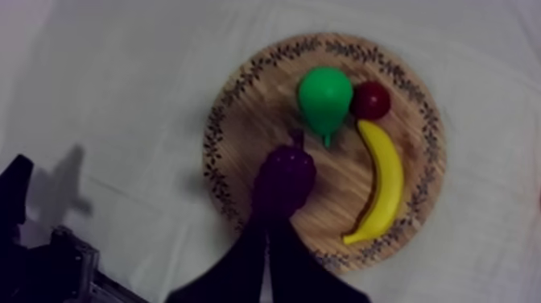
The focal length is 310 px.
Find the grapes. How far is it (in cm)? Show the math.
Location: (282, 179)
Edge pixels: (260, 167), (310, 193)
Span in the image = sqrt((310 - 260)^2 + (193 - 167)^2) = 56 px
Actual span ≈ 6.3 cm
Distance = focal length * actual span / span in the image = 310 * 6.3 / 56 = 34.9 cm
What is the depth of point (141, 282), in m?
0.40
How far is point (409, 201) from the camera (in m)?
0.35
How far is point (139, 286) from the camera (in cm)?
39.8
